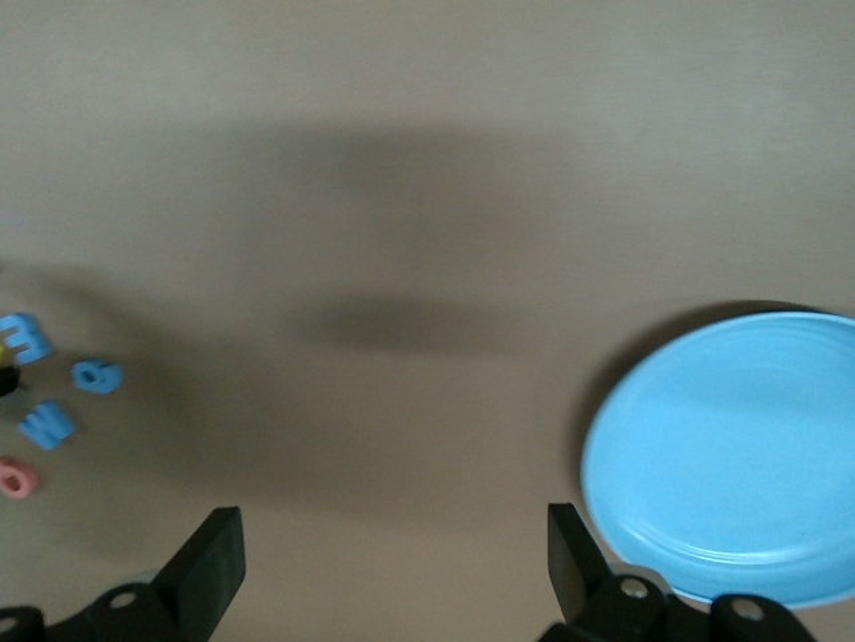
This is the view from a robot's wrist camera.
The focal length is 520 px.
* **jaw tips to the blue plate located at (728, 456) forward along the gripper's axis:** 14 centimetres
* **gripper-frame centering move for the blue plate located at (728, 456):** 19 centimetres to the right, 4 centimetres down
